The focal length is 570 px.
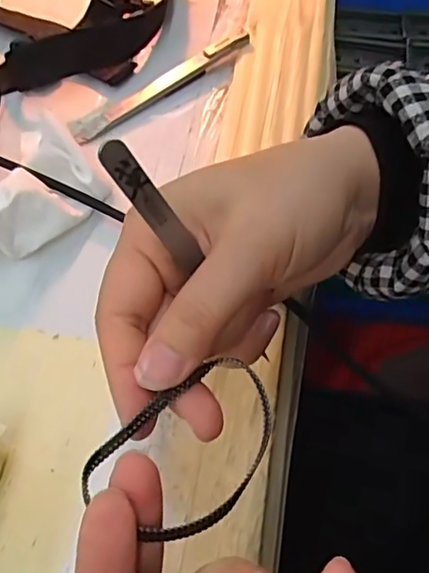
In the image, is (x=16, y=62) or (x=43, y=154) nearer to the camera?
(x=43, y=154)

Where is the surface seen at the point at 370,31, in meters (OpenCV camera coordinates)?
(0.169, -0.274, 0.638)

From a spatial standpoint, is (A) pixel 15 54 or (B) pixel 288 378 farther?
(A) pixel 15 54

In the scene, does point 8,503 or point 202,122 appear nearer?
point 8,503

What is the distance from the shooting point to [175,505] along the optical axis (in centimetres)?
25.1

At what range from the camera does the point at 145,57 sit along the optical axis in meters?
0.394

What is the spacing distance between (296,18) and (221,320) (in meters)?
0.289

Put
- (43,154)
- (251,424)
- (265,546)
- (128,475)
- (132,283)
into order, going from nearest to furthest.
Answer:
(128,475)
(132,283)
(265,546)
(251,424)
(43,154)

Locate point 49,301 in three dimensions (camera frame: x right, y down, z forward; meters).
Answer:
(-0.091, 0.009, 0.313)

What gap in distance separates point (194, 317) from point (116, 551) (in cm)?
7.4

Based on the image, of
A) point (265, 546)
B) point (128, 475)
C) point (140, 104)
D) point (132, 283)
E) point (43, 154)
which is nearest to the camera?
point (128, 475)

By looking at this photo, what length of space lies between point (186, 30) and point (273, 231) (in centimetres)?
26.9

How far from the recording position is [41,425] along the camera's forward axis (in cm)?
26.7

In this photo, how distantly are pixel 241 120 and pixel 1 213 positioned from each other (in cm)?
15.5

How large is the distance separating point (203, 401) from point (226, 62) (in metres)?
0.264

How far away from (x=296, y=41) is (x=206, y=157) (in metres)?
0.108

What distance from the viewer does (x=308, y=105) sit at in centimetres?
36.4

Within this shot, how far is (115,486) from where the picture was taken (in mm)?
156

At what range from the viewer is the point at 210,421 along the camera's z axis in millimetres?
190

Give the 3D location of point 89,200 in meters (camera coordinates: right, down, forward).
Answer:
(-0.070, -0.047, 0.325)

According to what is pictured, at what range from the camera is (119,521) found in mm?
150

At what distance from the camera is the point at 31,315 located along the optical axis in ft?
1.020

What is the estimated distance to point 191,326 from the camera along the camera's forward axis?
7.31 inches
